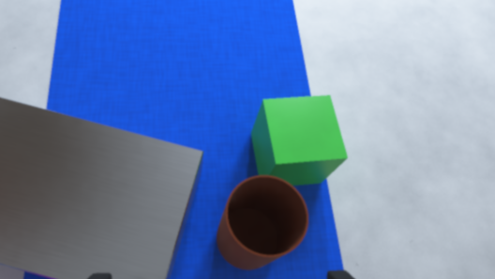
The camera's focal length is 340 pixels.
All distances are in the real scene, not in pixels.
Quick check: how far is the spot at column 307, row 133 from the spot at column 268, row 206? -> 6 cm
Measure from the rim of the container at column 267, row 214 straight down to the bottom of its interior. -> 7 cm
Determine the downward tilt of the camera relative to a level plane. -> 61 deg
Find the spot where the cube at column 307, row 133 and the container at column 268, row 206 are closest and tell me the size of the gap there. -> 2 cm
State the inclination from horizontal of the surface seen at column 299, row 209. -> 90 deg
